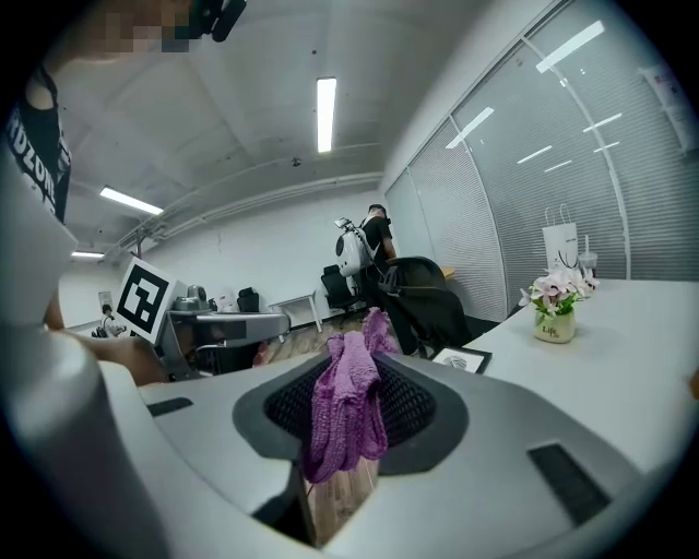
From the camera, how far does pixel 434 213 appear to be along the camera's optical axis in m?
2.134

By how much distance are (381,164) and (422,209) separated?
64.76 inches

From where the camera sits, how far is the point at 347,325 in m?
3.087

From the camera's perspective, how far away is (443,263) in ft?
7.251

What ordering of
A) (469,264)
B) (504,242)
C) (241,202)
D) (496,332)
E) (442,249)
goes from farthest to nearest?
1. (241,202)
2. (442,249)
3. (469,264)
4. (504,242)
5. (496,332)

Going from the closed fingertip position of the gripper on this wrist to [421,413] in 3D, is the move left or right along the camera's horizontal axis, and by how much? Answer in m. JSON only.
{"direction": "right", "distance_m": 0.038}

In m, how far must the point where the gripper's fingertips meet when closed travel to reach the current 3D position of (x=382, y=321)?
0.037

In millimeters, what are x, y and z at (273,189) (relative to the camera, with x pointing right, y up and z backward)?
(-1691, 1849, -3123)

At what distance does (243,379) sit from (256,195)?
3889 millimetres

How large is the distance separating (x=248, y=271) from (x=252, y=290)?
0.454 meters

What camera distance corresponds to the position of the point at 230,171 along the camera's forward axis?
2930mm

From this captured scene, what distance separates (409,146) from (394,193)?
991 millimetres

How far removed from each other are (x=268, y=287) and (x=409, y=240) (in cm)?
308.5

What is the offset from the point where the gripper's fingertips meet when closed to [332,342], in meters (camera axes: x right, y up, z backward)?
(-0.007, 0.006, -0.005)

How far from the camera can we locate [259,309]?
10.935 feet

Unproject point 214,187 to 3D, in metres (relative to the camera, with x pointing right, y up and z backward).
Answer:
(-3.022, 1.937, -2.746)

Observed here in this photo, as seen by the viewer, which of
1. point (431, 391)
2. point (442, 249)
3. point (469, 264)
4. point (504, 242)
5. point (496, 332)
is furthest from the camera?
point (442, 249)

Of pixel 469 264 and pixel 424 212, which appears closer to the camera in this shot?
pixel 469 264

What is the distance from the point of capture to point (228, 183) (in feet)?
9.377

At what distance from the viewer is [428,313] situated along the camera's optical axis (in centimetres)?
72.7

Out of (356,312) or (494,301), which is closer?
(494,301)

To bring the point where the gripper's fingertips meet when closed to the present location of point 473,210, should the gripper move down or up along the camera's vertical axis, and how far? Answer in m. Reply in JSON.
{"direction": "up", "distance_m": 0.757}

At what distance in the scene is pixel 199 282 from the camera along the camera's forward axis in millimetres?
3133

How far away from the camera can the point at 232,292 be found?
3.257m

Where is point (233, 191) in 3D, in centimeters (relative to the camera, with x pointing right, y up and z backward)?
(-266.5, 187.7, -299.5)

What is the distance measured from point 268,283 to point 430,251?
10.712 ft
